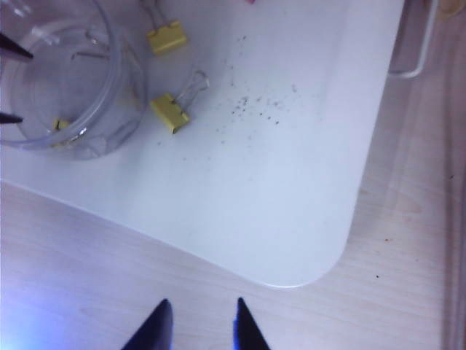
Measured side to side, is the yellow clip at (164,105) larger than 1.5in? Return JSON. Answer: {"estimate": false}
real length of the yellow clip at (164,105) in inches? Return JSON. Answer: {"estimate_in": 1}
